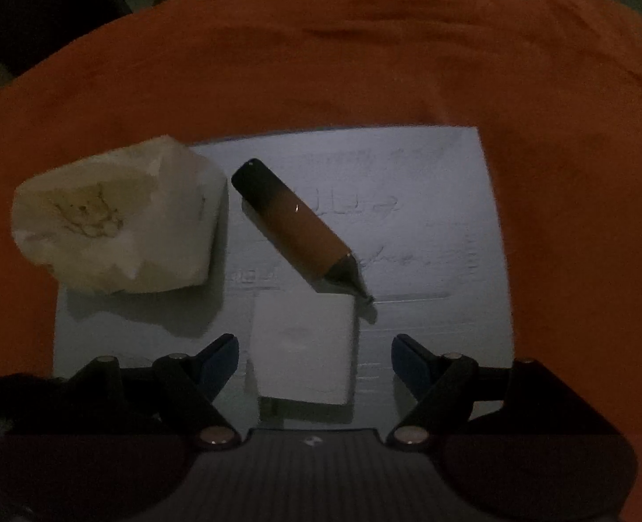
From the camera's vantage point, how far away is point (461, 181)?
8.46 inches

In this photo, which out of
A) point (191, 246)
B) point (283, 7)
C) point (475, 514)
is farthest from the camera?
point (283, 7)

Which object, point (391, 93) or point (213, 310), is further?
point (391, 93)

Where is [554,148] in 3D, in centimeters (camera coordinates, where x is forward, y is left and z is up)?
(23.3, -21.4, 10.4)

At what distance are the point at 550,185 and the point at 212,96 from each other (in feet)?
1.146

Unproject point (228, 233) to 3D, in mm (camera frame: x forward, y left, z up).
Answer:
(219, 63, 19)

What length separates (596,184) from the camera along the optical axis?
21.7 centimetres

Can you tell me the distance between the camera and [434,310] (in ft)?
0.644

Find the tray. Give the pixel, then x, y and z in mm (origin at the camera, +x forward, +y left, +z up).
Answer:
(427, 229), at (210, -71, 21)

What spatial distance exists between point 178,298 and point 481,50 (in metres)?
0.377

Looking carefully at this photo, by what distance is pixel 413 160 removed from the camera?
8.84 inches

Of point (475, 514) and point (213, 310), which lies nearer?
point (475, 514)

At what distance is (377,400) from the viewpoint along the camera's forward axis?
0.188 meters

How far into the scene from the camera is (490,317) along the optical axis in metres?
0.188

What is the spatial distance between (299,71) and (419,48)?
131 mm

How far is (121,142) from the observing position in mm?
321

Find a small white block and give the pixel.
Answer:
[305, 348]

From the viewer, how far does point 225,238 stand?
21.8 cm

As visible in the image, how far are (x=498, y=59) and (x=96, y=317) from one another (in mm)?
451

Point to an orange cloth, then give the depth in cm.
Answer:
(316, 74), 29.7 cm
